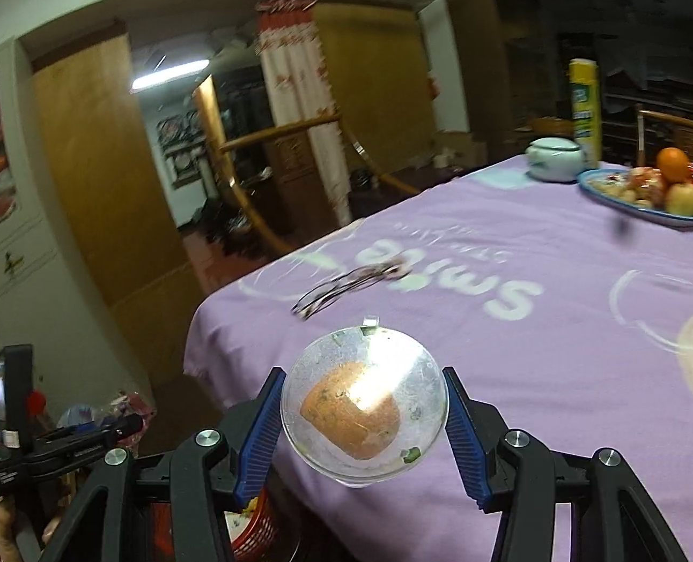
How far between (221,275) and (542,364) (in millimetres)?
3125

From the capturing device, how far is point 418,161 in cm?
246.3

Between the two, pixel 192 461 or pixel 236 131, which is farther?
pixel 236 131

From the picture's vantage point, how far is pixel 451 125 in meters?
2.426

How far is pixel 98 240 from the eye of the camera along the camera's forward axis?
125.1 cm

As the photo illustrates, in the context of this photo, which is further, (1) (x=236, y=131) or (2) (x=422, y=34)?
(1) (x=236, y=131)

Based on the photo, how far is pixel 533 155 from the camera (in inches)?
23.67

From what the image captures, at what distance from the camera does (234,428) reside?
8.2cm

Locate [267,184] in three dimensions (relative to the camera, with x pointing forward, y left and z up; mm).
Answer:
(3378, 855, 1042)

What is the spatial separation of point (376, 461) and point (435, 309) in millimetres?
234

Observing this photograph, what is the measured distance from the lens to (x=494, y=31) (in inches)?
66.84

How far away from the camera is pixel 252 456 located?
0.243 ft

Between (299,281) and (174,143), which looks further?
(174,143)

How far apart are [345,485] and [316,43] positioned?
2.160 metres

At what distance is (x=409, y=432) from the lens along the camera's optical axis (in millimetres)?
95

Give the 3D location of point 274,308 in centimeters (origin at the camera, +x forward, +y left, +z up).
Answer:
(36.0, 8.0, -3.0)

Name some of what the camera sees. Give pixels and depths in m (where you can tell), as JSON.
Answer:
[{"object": "purple table", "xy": [577, 329], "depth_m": 0.237}, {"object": "round clear cup", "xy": [363, 409]}]

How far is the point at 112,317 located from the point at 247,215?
1.062 meters
